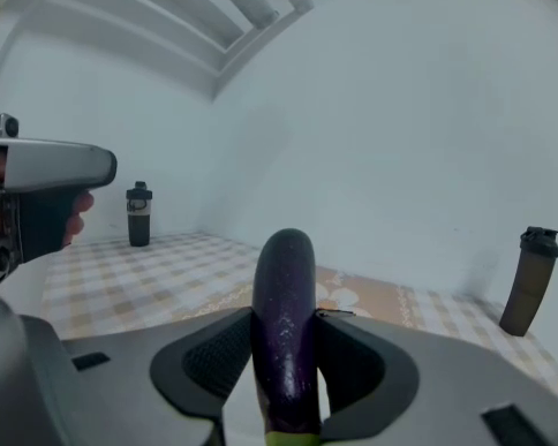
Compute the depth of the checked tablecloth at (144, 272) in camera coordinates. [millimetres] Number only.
357
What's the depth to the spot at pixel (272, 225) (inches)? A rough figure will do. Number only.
25
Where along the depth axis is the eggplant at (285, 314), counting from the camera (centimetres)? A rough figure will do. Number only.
10
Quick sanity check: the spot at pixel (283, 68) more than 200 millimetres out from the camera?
Yes.
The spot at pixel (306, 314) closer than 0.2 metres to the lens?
Yes.
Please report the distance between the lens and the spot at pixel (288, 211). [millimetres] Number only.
594
